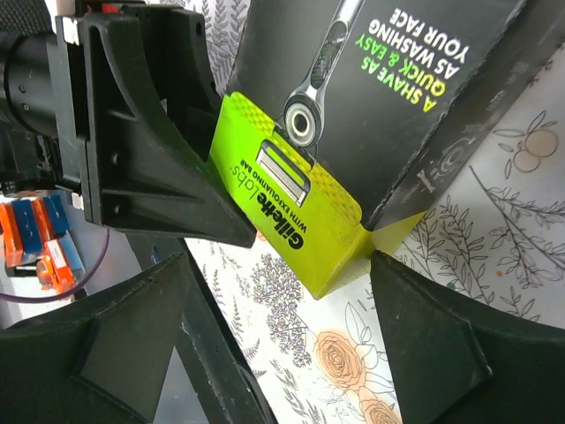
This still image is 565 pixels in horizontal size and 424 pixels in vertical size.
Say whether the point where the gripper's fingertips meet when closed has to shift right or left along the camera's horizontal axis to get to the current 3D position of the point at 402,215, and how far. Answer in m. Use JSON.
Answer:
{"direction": "right", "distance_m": 0.048}

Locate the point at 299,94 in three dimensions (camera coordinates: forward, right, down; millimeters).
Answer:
(128, 6, -45)

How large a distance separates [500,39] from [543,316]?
0.11 metres

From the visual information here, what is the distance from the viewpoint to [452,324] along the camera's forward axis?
0.08 metres

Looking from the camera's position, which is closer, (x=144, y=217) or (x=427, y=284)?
(x=427, y=284)

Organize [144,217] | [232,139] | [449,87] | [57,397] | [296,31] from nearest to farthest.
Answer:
[57,397], [449,87], [296,31], [232,139], [144,217]

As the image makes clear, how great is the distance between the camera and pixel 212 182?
0.17 m

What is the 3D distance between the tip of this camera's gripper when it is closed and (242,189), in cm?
4.1

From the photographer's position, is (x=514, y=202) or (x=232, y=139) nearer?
(x=514, y=202)

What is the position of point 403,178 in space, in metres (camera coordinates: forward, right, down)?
(0.106, 0.037, -0.011)

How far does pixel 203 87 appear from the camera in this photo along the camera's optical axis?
0.645ft

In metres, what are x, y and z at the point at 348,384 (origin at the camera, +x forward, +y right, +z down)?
(0.219, 0.042, 0.107)

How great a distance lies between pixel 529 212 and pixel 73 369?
0.15 metres

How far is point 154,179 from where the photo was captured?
172 mm

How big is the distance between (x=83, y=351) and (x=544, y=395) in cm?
8.4

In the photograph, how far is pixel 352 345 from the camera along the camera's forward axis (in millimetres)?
210

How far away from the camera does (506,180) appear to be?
5.28 inches

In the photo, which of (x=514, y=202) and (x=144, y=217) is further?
(x=144, y=217)

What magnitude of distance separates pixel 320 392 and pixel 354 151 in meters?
0.19

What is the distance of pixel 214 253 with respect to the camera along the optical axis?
0.31 m

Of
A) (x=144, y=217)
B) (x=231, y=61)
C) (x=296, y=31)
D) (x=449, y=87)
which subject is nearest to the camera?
(x=449, y=87)

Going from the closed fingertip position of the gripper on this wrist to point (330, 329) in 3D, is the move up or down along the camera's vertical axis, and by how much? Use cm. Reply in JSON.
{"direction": "down", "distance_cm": 5.3}

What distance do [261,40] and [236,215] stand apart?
0.08 meters

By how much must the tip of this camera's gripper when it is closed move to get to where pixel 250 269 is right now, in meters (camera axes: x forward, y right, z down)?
(0.124, -0.024, 0.023)

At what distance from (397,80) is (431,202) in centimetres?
6.7

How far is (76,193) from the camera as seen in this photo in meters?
0.17

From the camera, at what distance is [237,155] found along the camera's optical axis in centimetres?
16.4
